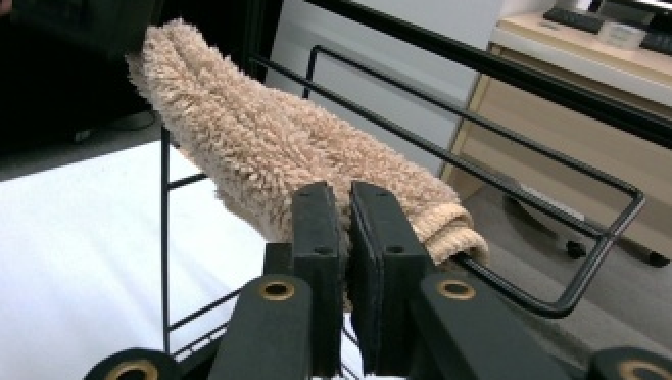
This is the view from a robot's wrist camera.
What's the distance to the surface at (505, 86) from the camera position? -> 135.6cm
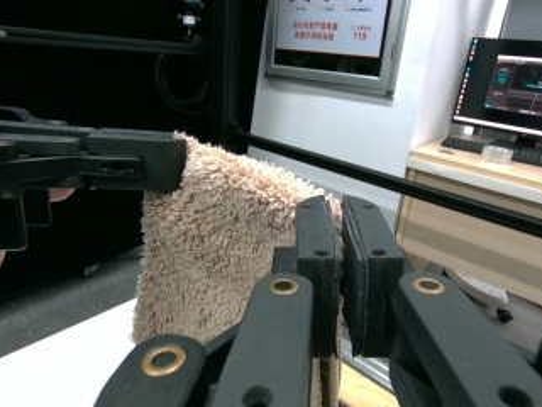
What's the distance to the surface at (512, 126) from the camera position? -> 144.6cm
